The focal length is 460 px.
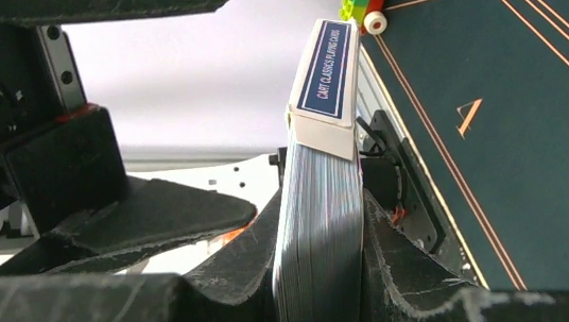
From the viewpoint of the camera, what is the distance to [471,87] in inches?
15.78

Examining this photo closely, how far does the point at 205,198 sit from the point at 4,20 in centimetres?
10.5

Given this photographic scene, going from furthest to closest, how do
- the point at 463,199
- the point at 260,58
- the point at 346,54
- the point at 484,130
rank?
the point at 260,58 > the point at 463,199 > the point at 484,130 > the point at 346,54

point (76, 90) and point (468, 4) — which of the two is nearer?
point (76, 90)

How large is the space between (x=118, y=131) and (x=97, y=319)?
799 mm

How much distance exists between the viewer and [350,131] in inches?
4.67

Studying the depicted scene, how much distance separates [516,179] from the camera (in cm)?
34.9

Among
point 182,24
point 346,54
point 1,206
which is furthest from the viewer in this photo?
point 182,24

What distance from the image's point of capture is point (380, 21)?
55.9 centimetres

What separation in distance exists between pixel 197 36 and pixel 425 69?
359mm

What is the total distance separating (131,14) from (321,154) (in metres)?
0.080

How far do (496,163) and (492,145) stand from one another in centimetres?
1.6

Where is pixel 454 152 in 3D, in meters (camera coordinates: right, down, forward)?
(0.165, -0.008, 0.432)

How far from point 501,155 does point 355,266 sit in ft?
1.029

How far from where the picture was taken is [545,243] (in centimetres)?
32.3

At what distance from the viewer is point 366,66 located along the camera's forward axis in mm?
632

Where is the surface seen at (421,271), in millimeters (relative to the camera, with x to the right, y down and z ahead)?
(26, 21, 86)

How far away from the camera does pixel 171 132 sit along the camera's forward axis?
82.1 centimetres

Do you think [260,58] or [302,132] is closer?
[302,132]

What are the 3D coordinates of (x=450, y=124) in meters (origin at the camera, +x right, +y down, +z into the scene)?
(0.163, -0.035, 0.436)

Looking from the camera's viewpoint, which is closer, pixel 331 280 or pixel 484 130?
pixel 331 280

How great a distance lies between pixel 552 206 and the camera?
31.4cm

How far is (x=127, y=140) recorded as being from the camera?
32.16 inches
